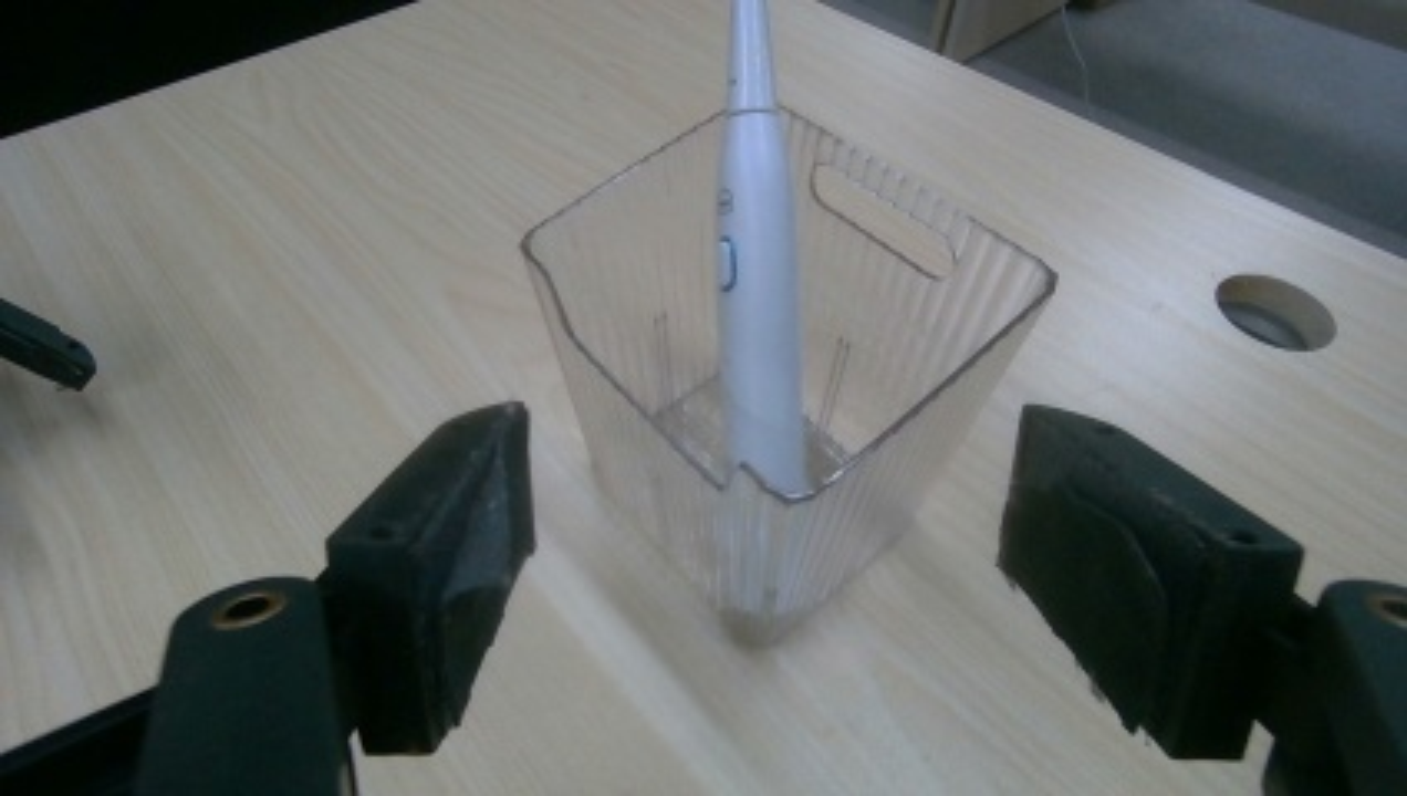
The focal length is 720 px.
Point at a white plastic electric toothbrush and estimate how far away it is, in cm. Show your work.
Pixel: (758, 320)
Opposite edges: (722, 249), (795, 245)
Span in pixels = √((795 - 722)² + (249 - 245)²) = 73 px
Physical span ≈ 2.1 cm
Distance = focal length × physical span / span in pixels = 720 × 2.1 / 73 = 20.7 cm
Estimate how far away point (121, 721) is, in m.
0.057
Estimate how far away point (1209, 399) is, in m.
0.296
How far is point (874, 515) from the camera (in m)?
0.196
